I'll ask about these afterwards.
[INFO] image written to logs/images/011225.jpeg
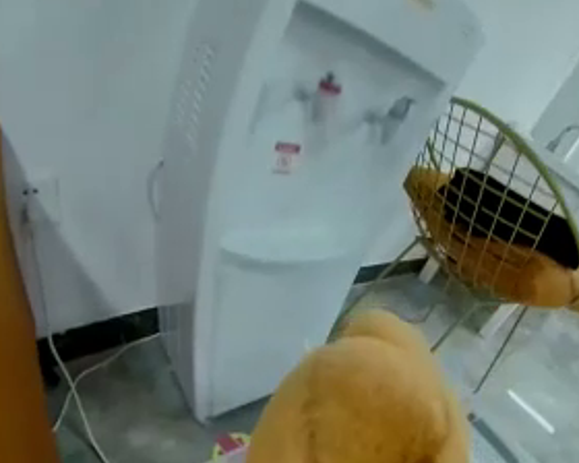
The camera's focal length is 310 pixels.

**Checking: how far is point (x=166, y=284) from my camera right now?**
Roughly 63.3 centimetres

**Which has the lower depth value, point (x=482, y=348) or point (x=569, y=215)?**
Point (x=569, y=215)

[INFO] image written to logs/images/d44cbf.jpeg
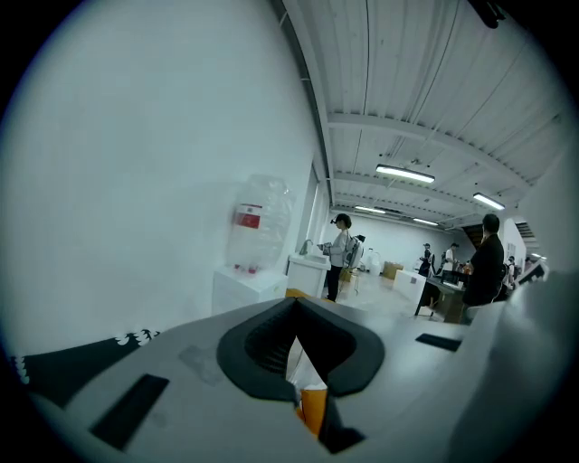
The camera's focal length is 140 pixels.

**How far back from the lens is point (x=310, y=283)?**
Roughly 155.1 centimetres

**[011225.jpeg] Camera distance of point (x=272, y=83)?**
Roughly 33.8 centimetres

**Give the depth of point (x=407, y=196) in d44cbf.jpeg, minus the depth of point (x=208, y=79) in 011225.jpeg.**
299.7 centimetres

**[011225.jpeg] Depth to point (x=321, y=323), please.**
Roughly 63.8 centimetres

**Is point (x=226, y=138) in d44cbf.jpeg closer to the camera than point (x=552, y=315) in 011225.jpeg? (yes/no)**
Yes

